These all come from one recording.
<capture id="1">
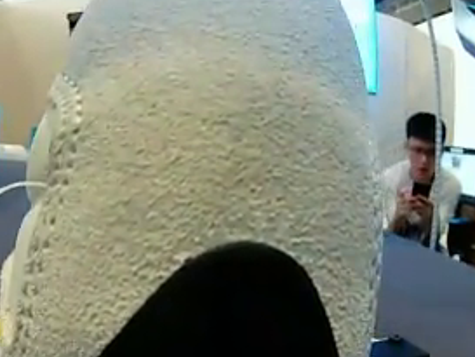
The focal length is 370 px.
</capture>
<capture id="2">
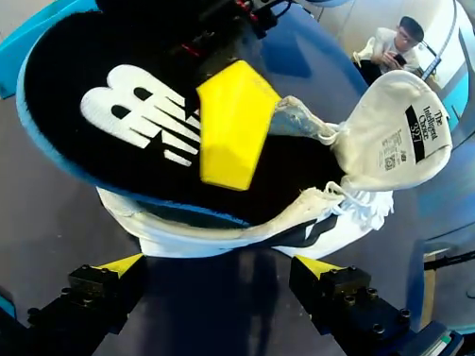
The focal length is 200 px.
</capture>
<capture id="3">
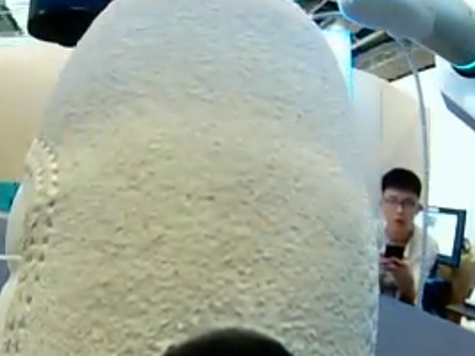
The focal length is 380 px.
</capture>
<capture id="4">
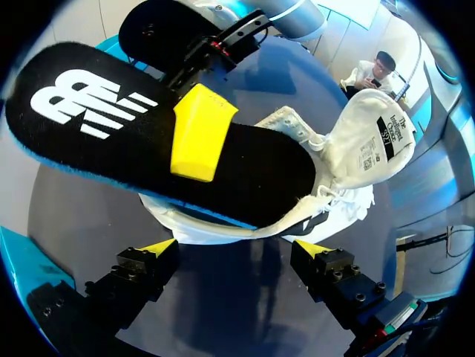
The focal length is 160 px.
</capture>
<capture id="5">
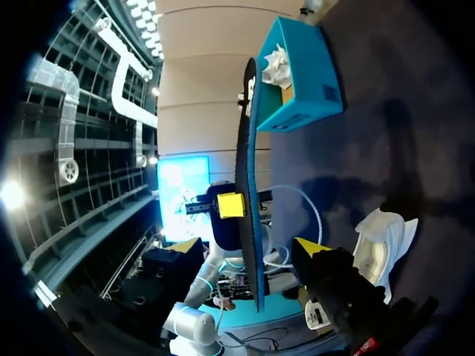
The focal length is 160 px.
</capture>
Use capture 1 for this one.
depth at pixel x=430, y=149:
1.44 m
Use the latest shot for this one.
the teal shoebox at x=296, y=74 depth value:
0.26 m
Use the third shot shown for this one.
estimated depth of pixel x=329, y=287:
0.07 m
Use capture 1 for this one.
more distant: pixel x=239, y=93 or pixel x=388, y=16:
pixel x=388, y=16
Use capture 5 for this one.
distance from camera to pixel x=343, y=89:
0.28 m
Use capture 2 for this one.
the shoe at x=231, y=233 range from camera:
0.10 m
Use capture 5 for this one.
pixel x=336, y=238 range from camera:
0.36 m
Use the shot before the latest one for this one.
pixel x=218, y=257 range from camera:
0.17 m
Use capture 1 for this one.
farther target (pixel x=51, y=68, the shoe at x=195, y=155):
pixel x=51, y=68
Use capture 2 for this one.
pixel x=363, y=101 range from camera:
0.11 m
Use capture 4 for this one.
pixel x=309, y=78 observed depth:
0.37 m
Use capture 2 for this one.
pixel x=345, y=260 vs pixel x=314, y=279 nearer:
pixel x=314, y=279
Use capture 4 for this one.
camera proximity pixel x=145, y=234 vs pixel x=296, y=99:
pixel x=145, y=234
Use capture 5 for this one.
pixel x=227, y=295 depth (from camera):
1.13 m
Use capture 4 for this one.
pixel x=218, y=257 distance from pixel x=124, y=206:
0.15 m
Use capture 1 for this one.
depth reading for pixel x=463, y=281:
0.29 m
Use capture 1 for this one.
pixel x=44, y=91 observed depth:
2.30 m
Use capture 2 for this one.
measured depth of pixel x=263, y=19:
0.09 m
